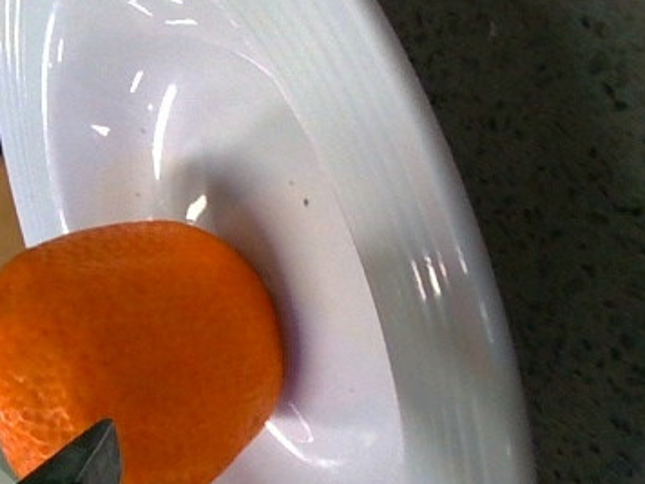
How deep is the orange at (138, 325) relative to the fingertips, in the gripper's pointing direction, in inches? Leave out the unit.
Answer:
2.1
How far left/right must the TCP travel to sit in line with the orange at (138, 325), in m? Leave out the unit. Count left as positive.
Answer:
0.052
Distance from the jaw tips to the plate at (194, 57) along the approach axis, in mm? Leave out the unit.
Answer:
87
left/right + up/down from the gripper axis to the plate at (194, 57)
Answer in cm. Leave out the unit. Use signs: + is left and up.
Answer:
4.1, 3.2
